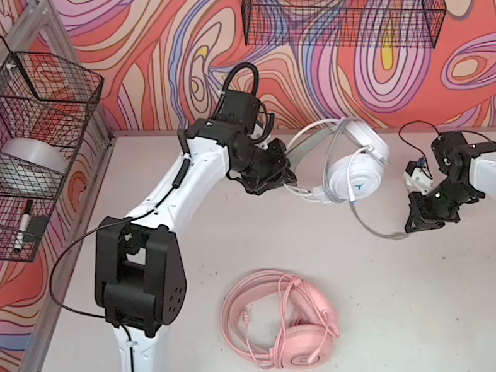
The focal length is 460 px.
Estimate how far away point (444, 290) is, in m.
0.952
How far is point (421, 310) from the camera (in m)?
0.920
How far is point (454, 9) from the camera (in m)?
1.040
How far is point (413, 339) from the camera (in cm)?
88.8
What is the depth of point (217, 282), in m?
0.959
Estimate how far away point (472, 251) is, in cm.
100.8
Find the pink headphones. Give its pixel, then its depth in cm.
(309, 335), 79.4 cm
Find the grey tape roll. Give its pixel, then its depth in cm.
(44, 156), 75.1 cm
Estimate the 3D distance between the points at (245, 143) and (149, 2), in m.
0.485
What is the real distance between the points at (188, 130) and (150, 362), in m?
0.318
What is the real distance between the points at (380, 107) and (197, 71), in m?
0.483
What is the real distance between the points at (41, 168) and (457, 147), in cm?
67.5
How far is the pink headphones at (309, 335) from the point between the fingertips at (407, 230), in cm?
32.7
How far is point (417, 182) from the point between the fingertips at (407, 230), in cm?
10.9
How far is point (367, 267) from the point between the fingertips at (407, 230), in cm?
11.6
